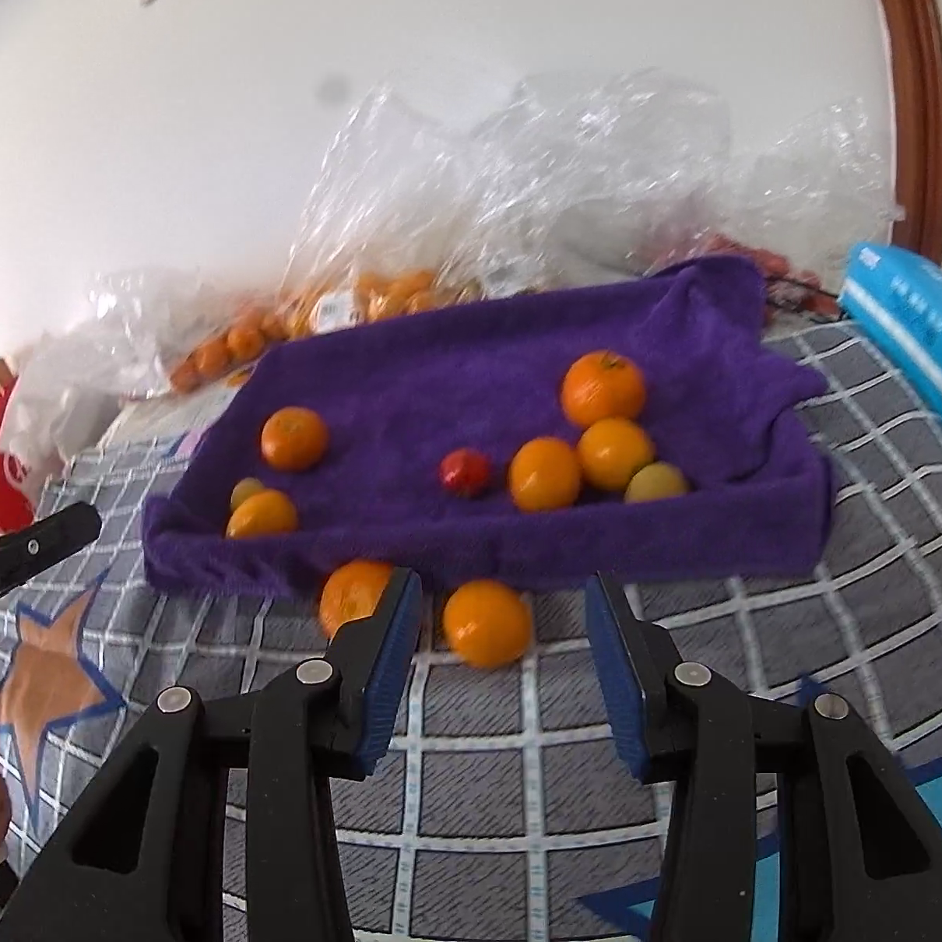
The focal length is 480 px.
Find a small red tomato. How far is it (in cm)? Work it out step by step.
Position in the image: (465, 472)
Endpoints: (438, 470), (489, 474)
Size in pixels = √((489 - 438)² + (474 - 470)²) = 51 px
True size ≈ 2.5 cm
Distance from the camera = focal length · true size / size in pixels = 480 · 2.5 / 51 = 23.5 cm
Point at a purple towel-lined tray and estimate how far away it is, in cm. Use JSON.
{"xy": [455, 367], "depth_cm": 32.6}
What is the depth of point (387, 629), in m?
0.090
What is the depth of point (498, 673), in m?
0.168
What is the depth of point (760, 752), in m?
0.061
